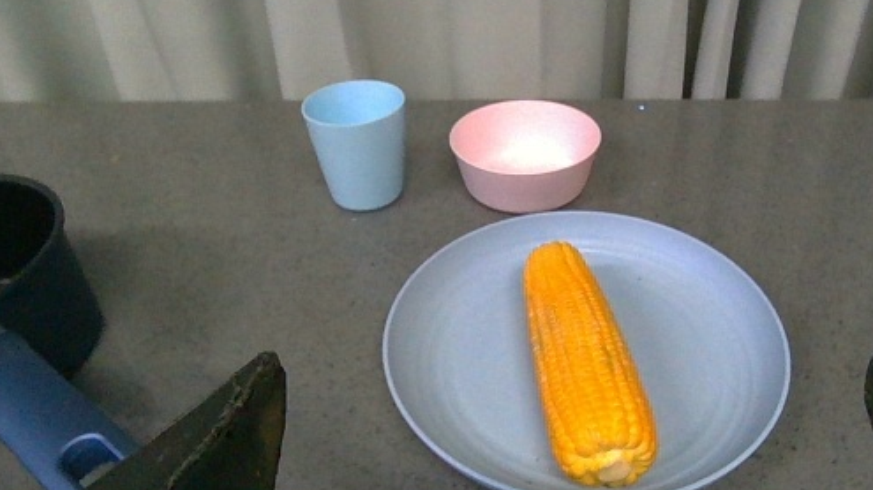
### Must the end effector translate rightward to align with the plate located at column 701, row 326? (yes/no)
yes

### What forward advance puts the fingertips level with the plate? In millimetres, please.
about 255 millimeters

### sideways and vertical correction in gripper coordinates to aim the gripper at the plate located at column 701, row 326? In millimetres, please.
103 millimeters to the right, 202 millimeters down

